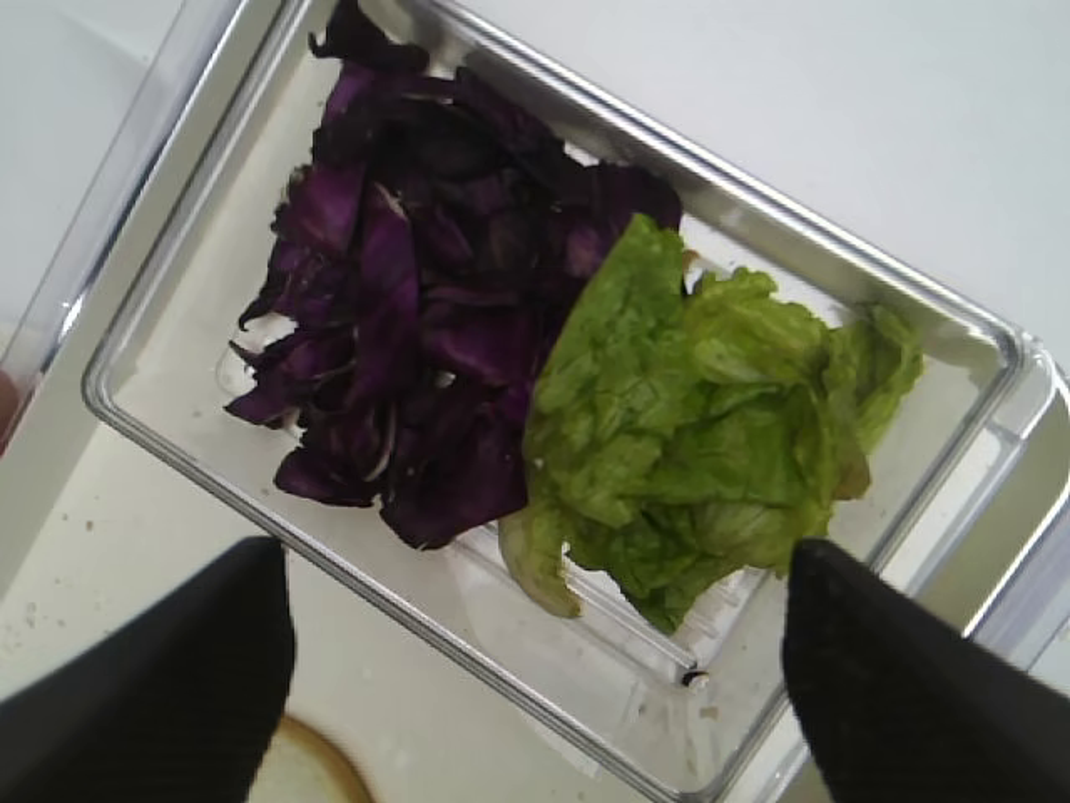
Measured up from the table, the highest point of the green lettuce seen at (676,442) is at forty-six millimetres.
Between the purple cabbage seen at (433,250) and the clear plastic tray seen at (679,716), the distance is one hundred fifty-three millimetres.
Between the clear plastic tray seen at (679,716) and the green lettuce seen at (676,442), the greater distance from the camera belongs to the clear plastic tray.
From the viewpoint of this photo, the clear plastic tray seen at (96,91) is two hundred sixty-one millimetres away.
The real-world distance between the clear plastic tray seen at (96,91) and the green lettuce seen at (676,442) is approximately two hundred twelve millimetres.
